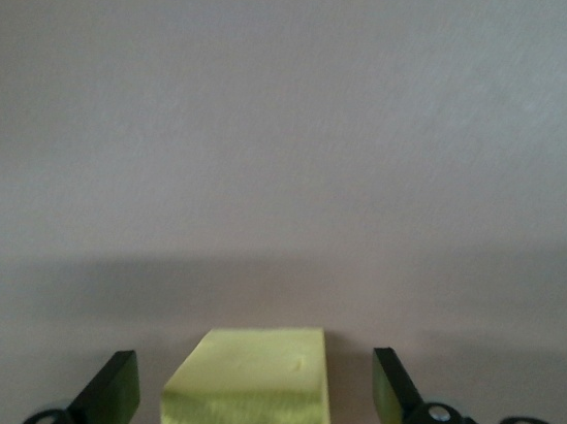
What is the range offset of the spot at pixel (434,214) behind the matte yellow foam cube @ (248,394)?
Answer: approx. 0.054 m
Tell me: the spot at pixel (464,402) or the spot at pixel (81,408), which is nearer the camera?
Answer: the spot at pixel (81,408)
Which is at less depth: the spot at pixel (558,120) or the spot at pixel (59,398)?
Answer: the spot at pixel (558,120)
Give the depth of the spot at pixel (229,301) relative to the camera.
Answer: approx. 0.206 m
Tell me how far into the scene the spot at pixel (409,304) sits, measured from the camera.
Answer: approx. 0.193 m
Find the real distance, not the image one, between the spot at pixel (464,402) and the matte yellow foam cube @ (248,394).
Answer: approx. 0.119 m
